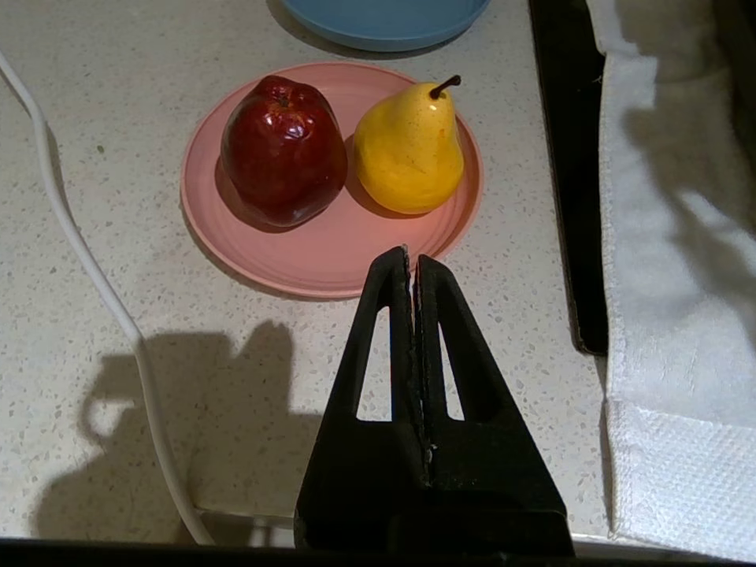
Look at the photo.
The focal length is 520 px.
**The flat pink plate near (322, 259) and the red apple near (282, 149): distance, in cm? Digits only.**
8

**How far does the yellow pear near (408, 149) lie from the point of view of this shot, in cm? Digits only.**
29

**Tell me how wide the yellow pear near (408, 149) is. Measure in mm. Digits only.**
64

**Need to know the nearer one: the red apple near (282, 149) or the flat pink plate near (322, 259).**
red apple

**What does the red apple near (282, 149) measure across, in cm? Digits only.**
7

